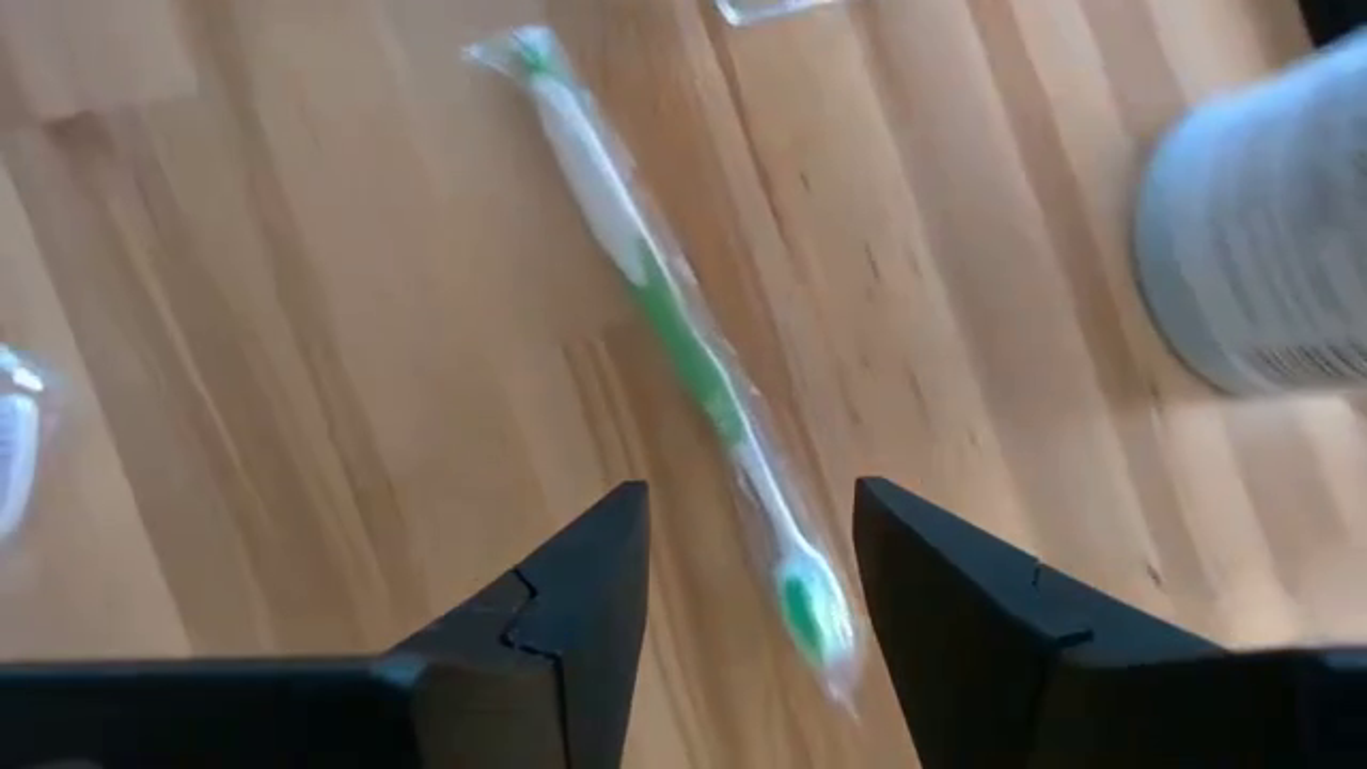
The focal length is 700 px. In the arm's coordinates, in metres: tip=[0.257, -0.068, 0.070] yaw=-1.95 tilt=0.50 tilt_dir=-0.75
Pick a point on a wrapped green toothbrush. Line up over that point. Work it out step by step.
Wrapped green toothbrush: pixel (682, 351)
Where the gripper would land: (675, 483)
Gap right in the image ≈ 0.001 m
Gap up in the image ≈ 0.037 m
Image right, in the arm's axes = (cos(yaw), sin(yaw)) = (cos(-1.95), sin(-1.95)) = (-0.370, -0.929)
Image up, in the arm's axes = (-sin(yaw), cos(yaw)) = (0.929, -0.370)
Move = gap right · image right + gap up · image up = 0.001 · (-0.370, -0.929) + 0.037 · (0.929, -0.370) = (0.034, -0.015) m
Target = tip + move = (0.257, -0.068) + (0.034, -0.015) = (0.291, -0.083) m
Distance to move = √(0.034² + (-0.015)²) = 0.037 m
Lined up before moving (within 0.02 m)? 0.037 ≥ 0.02, so no
